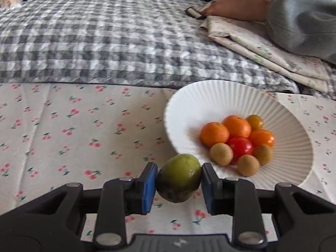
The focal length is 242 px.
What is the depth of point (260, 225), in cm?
6.6
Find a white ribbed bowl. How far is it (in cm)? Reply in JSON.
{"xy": [193, 108], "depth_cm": 34.4}
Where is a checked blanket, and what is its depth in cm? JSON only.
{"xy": [79, 36], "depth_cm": 38.4}
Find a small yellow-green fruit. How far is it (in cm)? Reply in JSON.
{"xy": [178, 178], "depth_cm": 13.4}
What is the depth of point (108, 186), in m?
0.093
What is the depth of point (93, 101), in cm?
35.1
